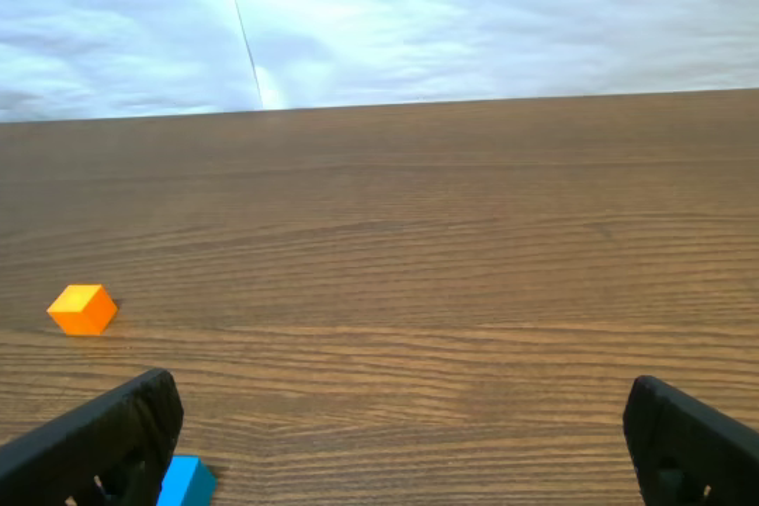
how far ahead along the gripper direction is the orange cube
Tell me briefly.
The orange cube: 0.188 meters.
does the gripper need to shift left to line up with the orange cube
yes
